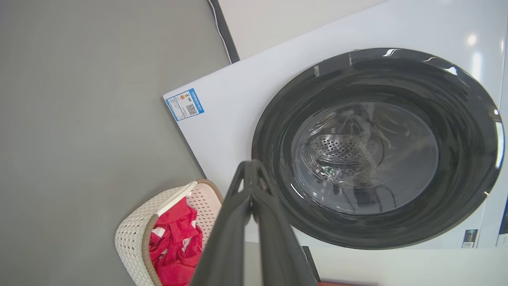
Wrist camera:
Operator: Give the position of the blue-bordered label in the camera frame (x right, y down, z forward), in m.
Robot: -0.190, -0.130, 0.523
